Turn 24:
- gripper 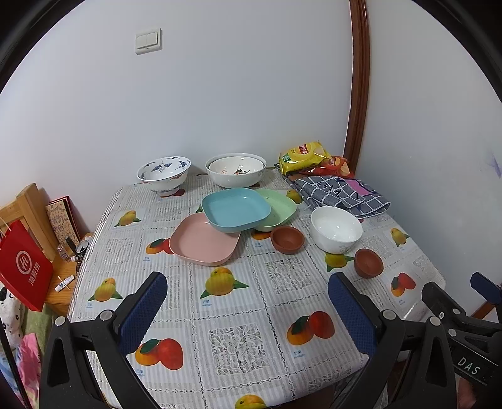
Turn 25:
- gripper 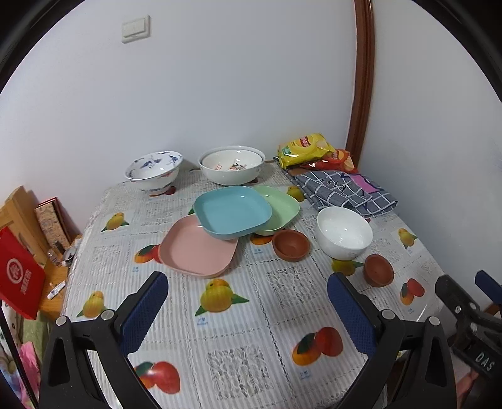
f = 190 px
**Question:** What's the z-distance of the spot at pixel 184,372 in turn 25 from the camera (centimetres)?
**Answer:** 19.8

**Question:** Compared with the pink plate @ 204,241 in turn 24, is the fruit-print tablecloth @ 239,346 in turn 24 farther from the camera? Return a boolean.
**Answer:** false

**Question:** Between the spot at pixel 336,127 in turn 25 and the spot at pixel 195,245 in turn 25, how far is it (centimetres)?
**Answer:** 70.8

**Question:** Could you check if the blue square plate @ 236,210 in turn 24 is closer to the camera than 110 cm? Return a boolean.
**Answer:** true

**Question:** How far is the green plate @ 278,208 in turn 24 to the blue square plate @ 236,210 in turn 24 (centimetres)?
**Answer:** 12.8

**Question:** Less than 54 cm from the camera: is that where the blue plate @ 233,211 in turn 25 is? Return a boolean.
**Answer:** true

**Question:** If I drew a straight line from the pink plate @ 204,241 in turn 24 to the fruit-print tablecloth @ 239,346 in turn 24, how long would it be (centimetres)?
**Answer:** 23.5

